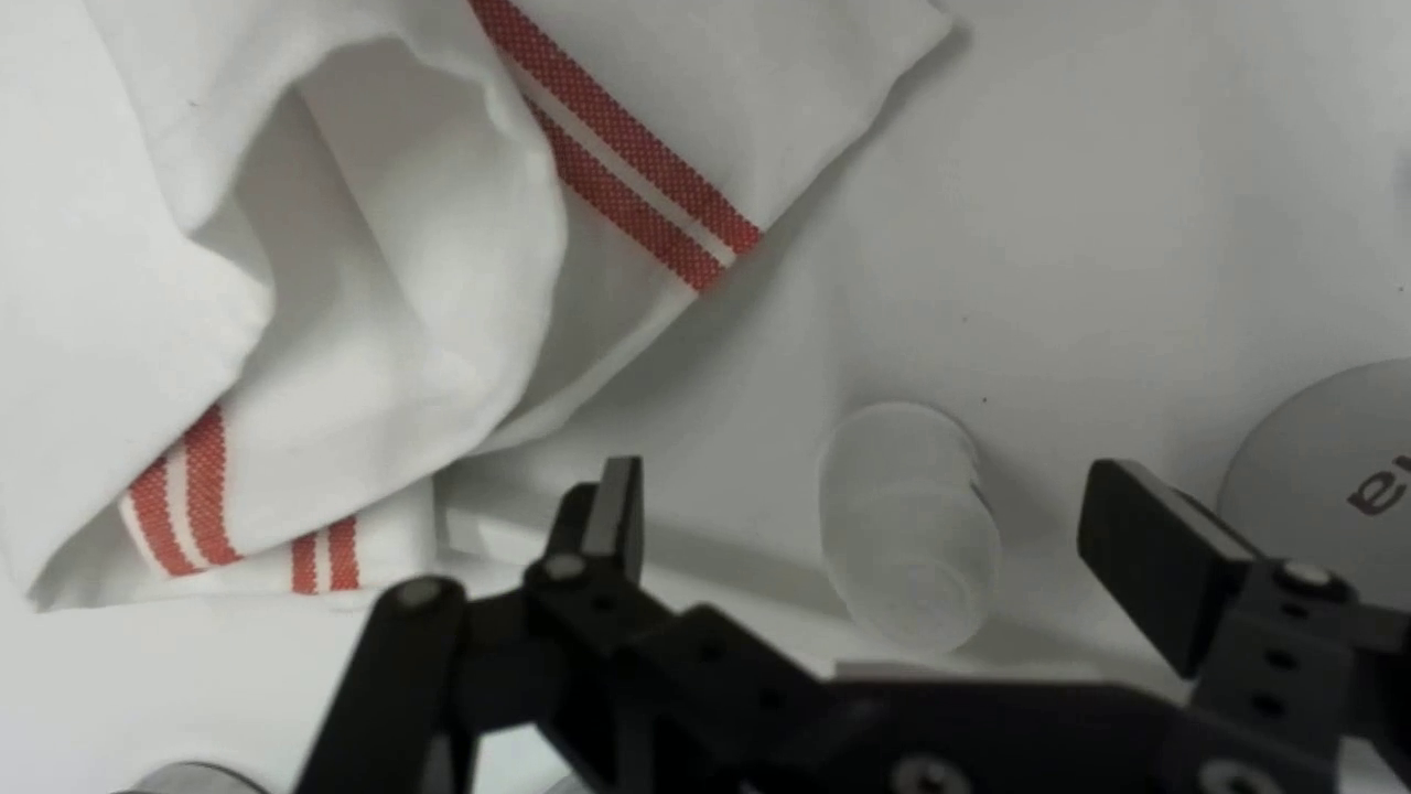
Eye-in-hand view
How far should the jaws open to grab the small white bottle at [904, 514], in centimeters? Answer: 3.7
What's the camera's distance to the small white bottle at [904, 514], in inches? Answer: 6.9
